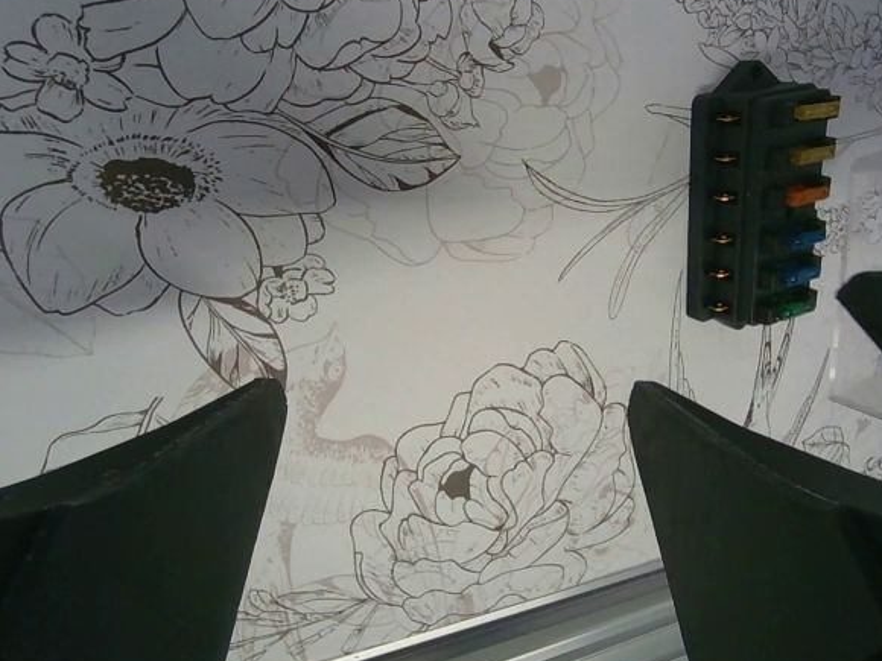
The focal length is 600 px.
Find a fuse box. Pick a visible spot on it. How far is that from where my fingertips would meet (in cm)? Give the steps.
Where the fingertips would meet: pixel (436, 391), depth: about 15.0 cm
Fuse box: pixel (759, 142), depth: about 21.8 cm
Ahead = object depth - fingertip depth = 21.8 - 15.0 = 6.8 cm
Right of the fingertips: about 11.6 cm
Down from the fingertips: about -8.4 cm
Distance = sqrt(ahead^2 + right^2 + down^2) = sqrt(6.8^2 + 11.6^2 + (-8.4)^2) = 15.9 cm
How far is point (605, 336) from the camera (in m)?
0.250
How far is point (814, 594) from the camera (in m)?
0.072
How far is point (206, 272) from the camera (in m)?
0.174
